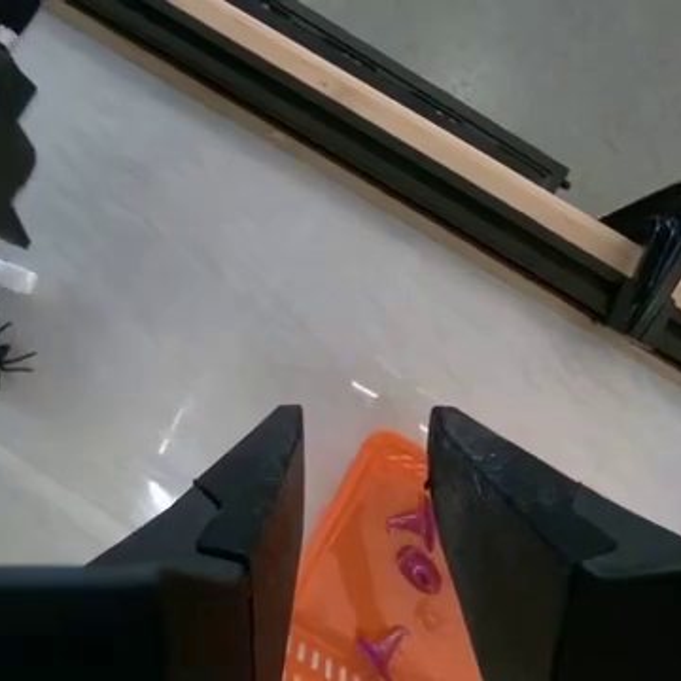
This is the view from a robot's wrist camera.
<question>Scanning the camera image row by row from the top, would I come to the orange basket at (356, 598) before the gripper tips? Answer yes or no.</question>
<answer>No</answer>
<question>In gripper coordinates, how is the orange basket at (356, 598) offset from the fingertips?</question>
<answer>0.5 cm to the right, 15.3 cm down, 12.2 cm forward</answer>
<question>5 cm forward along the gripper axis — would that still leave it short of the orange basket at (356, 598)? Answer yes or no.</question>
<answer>Yes</answer>
